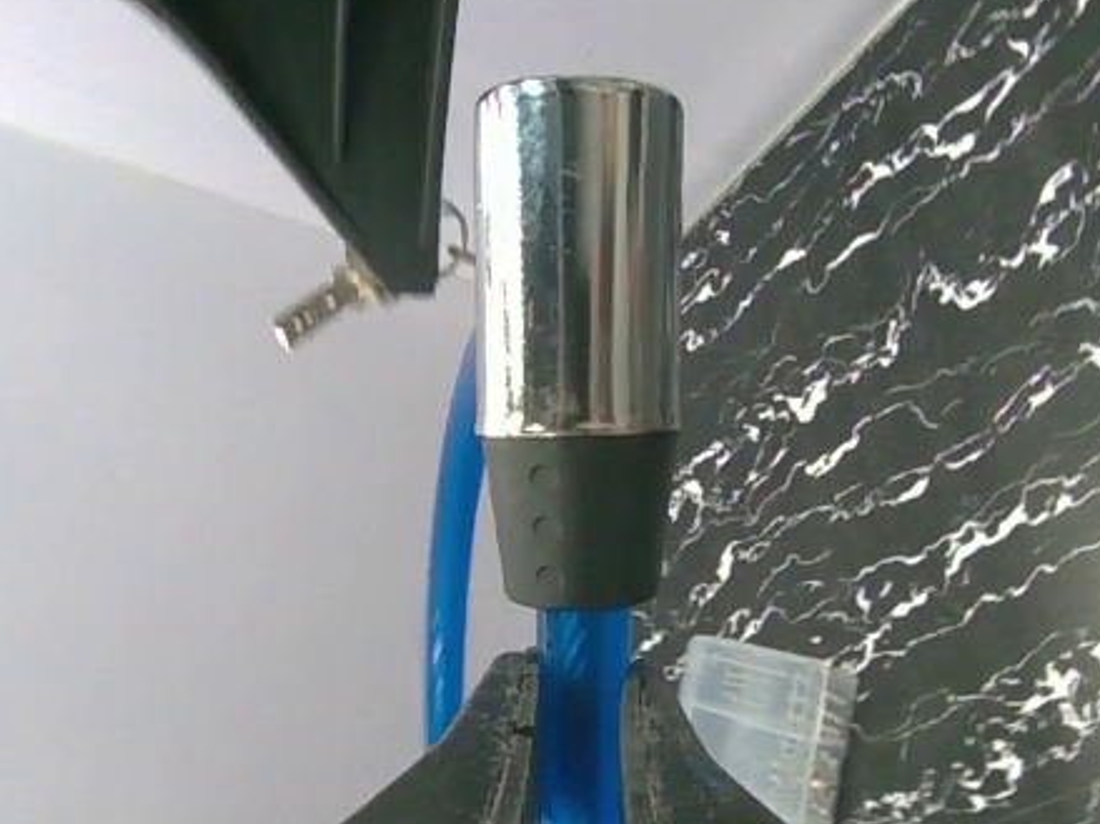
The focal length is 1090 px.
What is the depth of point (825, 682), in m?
0.679
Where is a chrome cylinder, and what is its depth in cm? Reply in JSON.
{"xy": [575, 136], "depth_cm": 11.7}
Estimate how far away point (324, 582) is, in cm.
86.7
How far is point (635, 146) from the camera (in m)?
0.121
